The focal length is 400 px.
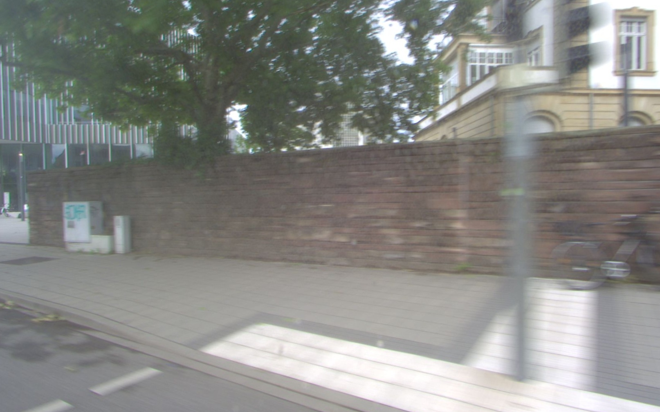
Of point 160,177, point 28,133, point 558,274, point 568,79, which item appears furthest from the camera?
point 28,133

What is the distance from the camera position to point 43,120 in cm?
4856

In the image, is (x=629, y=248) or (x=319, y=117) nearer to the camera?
(x=629, y=248)

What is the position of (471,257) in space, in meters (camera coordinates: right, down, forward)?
(2.45, 0.85, 6.89)

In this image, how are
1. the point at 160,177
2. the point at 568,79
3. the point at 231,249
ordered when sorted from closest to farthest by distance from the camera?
the point at 568,79, the point at 231,249, the point at 160,177

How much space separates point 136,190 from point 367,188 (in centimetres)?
667

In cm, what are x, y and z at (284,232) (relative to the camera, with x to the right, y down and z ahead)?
(-97, 56, 865)

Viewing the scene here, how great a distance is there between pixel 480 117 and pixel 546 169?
15156 millimetres

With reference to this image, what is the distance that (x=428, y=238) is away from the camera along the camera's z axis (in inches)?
284

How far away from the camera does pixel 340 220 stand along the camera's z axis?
802 cm

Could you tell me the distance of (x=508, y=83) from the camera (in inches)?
123

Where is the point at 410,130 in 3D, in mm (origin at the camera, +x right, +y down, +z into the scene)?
(3166, -2836, 15681)

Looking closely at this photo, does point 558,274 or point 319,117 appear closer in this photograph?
point 558,274

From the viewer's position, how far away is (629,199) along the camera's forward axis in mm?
5862

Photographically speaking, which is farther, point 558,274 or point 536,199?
point 558,274

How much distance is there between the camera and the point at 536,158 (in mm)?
3242

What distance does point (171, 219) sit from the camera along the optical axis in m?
10.3

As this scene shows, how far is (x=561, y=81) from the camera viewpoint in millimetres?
2989

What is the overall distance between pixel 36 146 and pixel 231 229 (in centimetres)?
5743

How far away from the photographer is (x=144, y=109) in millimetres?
14684

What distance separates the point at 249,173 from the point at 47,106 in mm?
52180

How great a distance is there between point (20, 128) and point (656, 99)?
2283 inches

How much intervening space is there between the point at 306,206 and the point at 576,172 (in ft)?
16.0
